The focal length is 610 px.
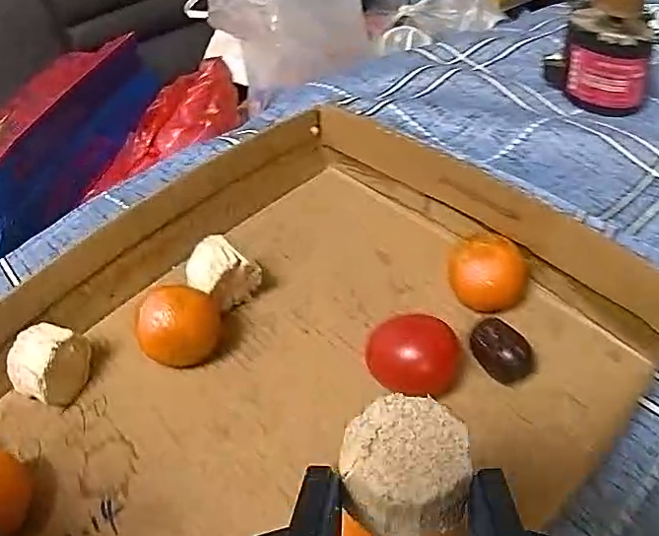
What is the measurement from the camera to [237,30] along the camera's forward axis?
715 mm

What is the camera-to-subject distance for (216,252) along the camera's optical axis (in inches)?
9.44

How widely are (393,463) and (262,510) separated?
0.10 m

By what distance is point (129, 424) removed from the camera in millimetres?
220

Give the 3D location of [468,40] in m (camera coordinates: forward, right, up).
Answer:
(0.397, 0.094, 0.162)

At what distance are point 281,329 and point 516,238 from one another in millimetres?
104

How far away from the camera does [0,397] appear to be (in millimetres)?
240

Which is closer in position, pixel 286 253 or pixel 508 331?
pixel 508 331

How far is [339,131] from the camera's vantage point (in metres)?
0.30

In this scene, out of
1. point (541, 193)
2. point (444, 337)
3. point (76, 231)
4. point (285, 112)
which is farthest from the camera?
point (285, 112)

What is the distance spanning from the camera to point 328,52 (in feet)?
2.37

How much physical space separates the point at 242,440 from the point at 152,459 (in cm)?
3.5

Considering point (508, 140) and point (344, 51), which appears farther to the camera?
point (344, 51)

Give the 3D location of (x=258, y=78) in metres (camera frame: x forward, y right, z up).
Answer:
(0.731, -0.092, 0.238)

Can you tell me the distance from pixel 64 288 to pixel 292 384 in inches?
4.41

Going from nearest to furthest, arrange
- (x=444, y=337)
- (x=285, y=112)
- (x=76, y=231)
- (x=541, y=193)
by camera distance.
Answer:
(x=444, y=337), (x=541, y=193), (x=76, y=231), (x=285, y=112)

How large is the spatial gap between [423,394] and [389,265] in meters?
0.08

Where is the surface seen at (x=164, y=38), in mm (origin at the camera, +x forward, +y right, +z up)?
(958, -286, 393)

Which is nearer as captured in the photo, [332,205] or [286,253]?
[286,253]

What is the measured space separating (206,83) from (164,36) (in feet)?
1.11

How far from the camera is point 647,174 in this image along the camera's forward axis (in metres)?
0.29

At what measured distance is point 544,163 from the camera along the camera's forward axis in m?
0.31

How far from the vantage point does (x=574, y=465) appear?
18.8 cm
